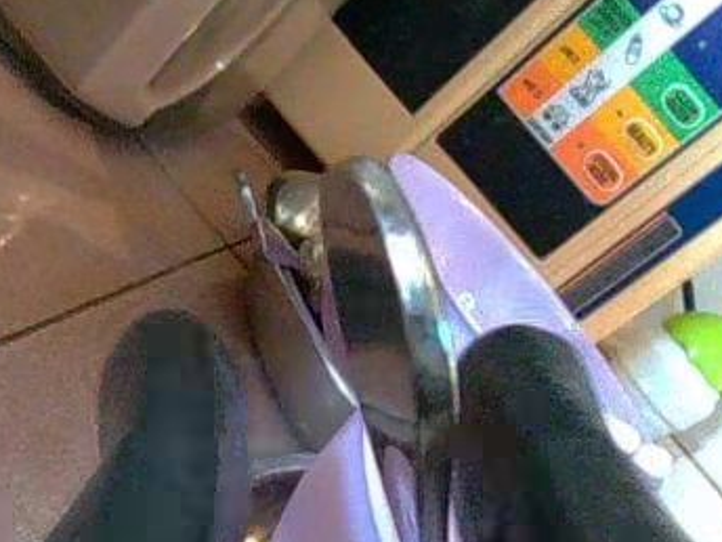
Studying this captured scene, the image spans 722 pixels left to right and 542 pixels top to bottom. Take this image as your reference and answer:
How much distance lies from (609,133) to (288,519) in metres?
0.269

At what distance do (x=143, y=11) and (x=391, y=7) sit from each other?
0.142 m

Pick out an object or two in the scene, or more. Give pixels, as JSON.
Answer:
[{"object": "handle", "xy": [385, 305]}]

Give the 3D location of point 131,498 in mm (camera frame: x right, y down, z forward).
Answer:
(-19, 19, 67)

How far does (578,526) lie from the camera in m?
0.068

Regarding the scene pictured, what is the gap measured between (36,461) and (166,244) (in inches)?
4.50

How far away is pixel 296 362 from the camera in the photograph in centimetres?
24.8

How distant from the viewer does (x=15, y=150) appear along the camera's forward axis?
240 millimetres

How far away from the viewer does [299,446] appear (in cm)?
24.9

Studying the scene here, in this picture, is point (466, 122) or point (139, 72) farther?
point (466, 122)

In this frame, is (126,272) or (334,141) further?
(334,141)

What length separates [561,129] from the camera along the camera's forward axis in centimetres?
36.0

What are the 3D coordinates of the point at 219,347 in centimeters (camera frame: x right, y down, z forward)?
(-1.7, 0.9, 9.7)

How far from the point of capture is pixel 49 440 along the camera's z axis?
0.175 m

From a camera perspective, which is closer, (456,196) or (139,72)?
(139,72)

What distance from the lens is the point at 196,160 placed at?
0.331 meters

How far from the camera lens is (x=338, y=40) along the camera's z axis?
37.2 cm

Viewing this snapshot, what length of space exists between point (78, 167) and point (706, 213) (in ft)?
0.810
